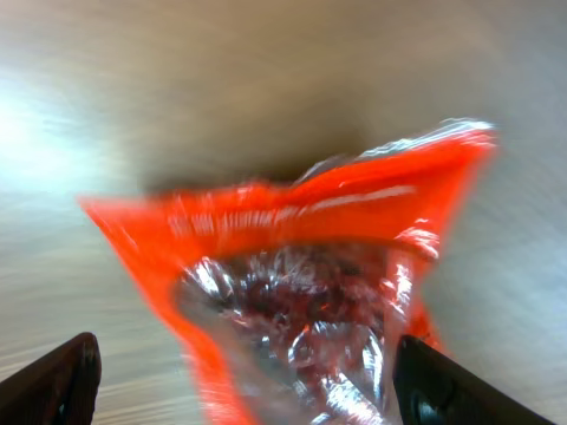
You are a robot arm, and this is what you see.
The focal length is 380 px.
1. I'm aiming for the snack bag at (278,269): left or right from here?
right
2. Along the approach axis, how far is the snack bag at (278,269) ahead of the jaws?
1.4in
